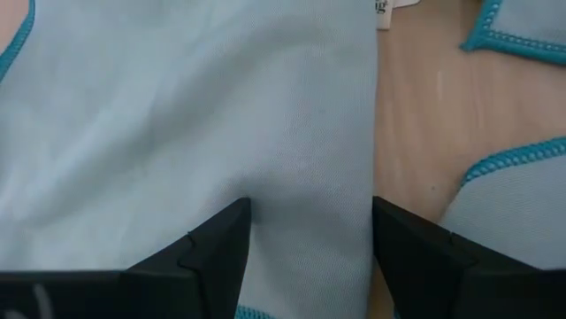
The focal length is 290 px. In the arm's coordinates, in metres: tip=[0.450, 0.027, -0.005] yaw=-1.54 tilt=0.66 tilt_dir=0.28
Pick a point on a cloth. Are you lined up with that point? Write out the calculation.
Cloth: at (186, 105)
Spot straight below the gripper: (311, 212)
Error right in the picture ~ -0.054 m
Error up in the picture ~ 0.047 m
Picture right, in the arm's axes = (cos(yaw), sin(yaw)) = (cos(-1.54), sin(-1.54)) = (0.031, -1.000)
Picture up, in the arm's axes = (-sin(yaw), cos(yaw)) = (1.000, 0.031)
Move = error right * picture right + error up * picture up = -0.054 * (0.031, -1.000) + 0.047 * (1.000, 0.031) = (0.045, 0.055) m
New position = tip + move = (0.450, 0.027) + (0.045, 0.055) = (0.495, 0.082) m
Distance to move = sqrt(0.045**2 + 0.055**2) = 0.071 m
Lined up (within 0.02 m)? 0.071 >= 0.02, so no
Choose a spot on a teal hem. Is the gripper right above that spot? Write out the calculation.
Teal hem: at (19, 44)
Spot straight below the gripper: (311, 212)
Error right in the picture ~ -0.165 m
Error up in the picture ~ 0.098 m
Picture right, in the arm's axes = (cos(yaw), sin(yaw)) = (cos(-1.54), sin(-1.54)) = (0.031, -1.000)
Picture up, in the arm's axes = (-sin(yaw), cos(yaw)) = (1.000, 0.031)
Move = error right * picture right + error up * picture up = -0.165 * (0.031, -1.000) + 0.098 * (1.000, 0.031) = (0.093, 0.168) m
New position = tip + move = (0.450, 0.027) + (0.093, 0.168) = (0.543, 0.195) m
Distance to move = sqrt(0.093**2 + 0.168**2) = 0.192 m
Lined up (within 0.02 m)? 0.192 >= 0.02, so no
